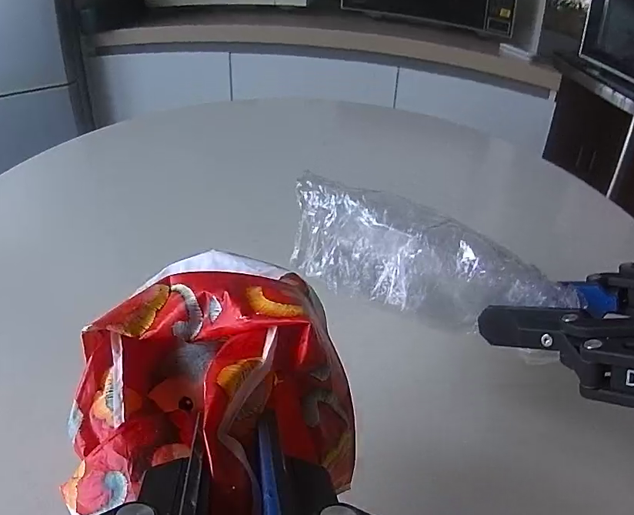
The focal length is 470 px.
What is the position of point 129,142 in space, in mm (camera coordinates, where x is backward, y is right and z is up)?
(-518, -215, 141)

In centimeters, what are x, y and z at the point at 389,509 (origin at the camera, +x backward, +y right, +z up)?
(-20.9, 4.0, -12.1)

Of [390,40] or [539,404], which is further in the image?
[390,40]

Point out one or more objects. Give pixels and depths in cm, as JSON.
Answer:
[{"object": "wrapper", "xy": [397, 251], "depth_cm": 23.4}, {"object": "red patterned bag", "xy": [212, 367], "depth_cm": 11.5}]

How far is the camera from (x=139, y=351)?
0.13m

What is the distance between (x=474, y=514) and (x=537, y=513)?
0.04 m

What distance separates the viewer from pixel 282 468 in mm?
93

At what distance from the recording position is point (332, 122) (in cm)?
58.4

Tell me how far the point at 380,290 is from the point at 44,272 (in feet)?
0.84

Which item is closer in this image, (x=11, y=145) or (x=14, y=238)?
(x=14, y=238)

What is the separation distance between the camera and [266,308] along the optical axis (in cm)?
13.6

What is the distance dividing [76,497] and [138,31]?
4.118 feet

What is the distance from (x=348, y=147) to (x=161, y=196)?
217mm

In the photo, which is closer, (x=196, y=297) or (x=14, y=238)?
(x=196, y=297)

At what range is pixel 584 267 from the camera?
0.39 m

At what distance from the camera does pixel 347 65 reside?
3.602 feet

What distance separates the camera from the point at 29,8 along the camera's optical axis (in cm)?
96.4

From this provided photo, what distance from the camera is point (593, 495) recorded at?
0.21 m
